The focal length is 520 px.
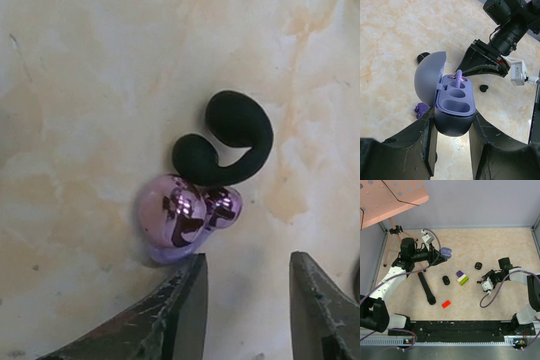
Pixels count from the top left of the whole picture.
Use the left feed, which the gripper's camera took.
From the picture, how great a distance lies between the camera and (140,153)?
135 mm

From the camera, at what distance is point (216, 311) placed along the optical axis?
161 millimetres

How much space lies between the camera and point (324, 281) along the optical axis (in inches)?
4.68

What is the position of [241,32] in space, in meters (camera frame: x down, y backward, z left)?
(-0.040, -0.142, -0.017)

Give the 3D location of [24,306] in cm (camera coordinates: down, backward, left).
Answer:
(3.0, -12.8, 3.6)

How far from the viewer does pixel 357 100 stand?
172 mm

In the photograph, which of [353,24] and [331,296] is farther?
[353,24]

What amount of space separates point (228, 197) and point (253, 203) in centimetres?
1.8

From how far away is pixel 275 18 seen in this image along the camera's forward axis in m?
0.15

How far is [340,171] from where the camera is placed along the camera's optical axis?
0.577ft

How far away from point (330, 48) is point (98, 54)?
7.6 cm

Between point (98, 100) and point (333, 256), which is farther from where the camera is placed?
point (333, 256)

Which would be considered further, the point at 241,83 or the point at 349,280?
the point at 349,280

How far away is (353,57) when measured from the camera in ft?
0.55

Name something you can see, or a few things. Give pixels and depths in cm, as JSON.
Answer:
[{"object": "glossy pale purple earbud", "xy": [177, 219], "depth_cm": 13.6}]

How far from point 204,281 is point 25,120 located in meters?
0.06

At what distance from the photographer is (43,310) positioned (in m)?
0.13
